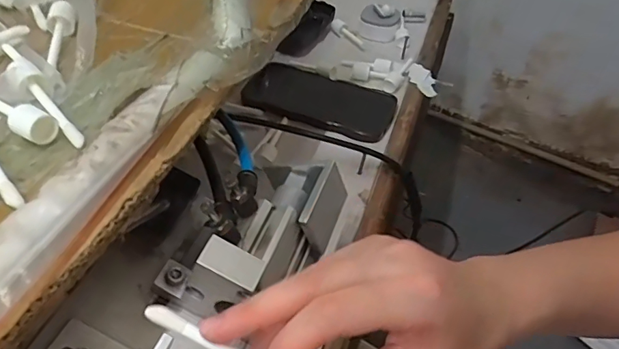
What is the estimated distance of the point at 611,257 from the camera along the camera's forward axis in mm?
328

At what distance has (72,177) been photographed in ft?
0.76

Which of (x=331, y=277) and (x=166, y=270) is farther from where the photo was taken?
(x=166, y=270)

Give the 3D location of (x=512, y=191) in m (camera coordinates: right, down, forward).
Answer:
(0.627, 0.052, 1.486)

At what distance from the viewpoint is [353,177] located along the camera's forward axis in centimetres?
46.2

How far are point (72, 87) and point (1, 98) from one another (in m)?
0.04

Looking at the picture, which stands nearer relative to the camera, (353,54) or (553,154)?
(353,54)

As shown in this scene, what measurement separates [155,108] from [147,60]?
7.7 centimetres

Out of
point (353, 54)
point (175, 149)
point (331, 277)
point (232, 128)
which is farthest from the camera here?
point (353, 54)

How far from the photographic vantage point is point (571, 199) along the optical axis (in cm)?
143.8

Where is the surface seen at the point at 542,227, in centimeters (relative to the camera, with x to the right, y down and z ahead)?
(69.8, 15.7, 145.0)

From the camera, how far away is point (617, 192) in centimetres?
135.8

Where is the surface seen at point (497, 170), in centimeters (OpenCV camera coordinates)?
(59.3, -1.3, 151.5)

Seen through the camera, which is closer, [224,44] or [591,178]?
[224,44]

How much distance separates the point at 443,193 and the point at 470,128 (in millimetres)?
308

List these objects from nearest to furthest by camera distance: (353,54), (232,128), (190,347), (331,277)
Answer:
1. (331,277)
2. (190,347)
3. (232,128)
4. (353,54)

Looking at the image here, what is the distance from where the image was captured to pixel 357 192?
45.0 centimetres

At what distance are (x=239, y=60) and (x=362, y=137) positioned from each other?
213 millimetres

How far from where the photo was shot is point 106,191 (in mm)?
234

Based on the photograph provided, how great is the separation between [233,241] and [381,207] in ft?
0.60

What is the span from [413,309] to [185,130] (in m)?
0.16

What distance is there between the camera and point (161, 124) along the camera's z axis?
0.864 feet

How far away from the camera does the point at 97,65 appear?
322 mm
